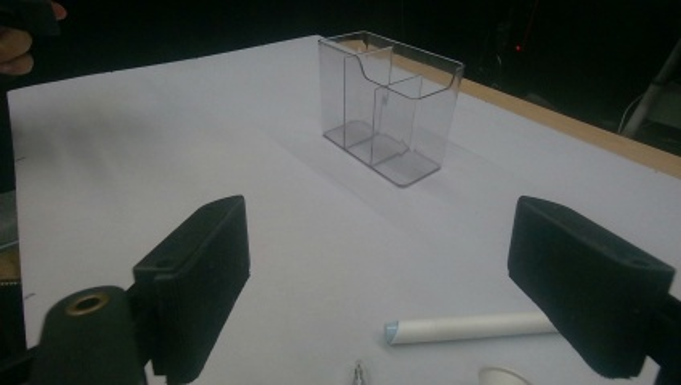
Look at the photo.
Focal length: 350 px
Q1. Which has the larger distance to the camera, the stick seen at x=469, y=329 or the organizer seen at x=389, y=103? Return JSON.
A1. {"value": "organizer"}

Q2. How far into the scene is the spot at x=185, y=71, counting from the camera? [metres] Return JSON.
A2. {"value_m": 0.529}

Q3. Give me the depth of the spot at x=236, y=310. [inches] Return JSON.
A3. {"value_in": 8.4}

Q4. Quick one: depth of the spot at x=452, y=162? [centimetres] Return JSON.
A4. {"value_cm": 34.8}

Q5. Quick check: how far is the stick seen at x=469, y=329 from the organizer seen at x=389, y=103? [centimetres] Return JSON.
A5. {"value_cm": 17.3}

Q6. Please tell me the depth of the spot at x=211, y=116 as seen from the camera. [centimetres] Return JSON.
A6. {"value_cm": 41.8}

